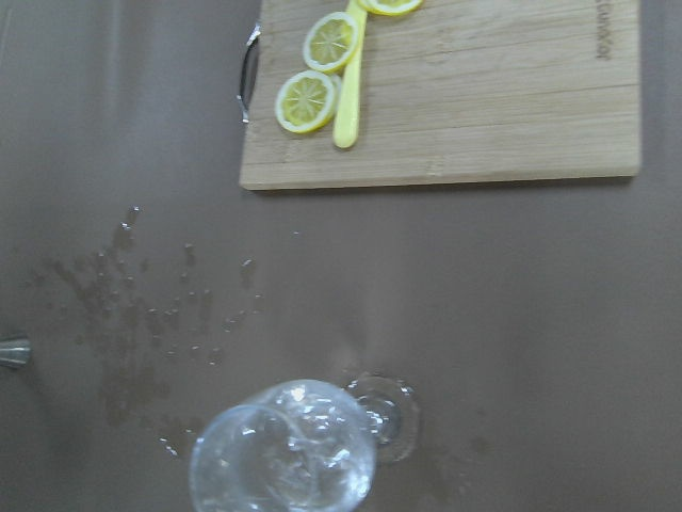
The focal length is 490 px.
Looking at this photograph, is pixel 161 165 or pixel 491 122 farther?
pixel 161 165

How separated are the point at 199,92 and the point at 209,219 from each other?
0.143 metres

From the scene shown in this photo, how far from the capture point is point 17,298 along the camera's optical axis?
56.7cm

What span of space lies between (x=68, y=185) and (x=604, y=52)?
55.6 cm

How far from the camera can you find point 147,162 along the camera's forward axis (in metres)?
0.532

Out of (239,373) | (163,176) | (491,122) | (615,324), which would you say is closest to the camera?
(615,324)

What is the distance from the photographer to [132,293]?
1.668ft

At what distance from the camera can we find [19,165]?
608mm

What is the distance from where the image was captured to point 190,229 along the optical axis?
1.629ft

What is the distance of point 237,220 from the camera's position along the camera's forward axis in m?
0.478

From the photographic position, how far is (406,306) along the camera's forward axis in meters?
0.404

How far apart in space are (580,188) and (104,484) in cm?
50.6

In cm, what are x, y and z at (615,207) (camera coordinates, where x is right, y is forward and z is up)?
(20.0, 36.1, 3.4)

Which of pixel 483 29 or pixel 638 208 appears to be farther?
pixel 483 29

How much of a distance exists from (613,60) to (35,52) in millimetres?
668

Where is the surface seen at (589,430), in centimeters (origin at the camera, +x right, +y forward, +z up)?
(17.2, 34.2, -12.2)

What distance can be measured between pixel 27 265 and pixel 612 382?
604 mm

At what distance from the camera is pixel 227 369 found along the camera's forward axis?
0.453m

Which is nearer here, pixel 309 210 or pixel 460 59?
pixel 460 59

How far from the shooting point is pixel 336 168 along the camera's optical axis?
43.2cm

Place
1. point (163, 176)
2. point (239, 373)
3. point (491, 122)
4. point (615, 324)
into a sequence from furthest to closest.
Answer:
point (163, 176), point (239, 373), point (491, 122), point (615, 324)

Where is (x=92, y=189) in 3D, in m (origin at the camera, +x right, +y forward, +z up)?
(-0.282, 0.556, 0.073)

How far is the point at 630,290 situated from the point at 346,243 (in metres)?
0.220
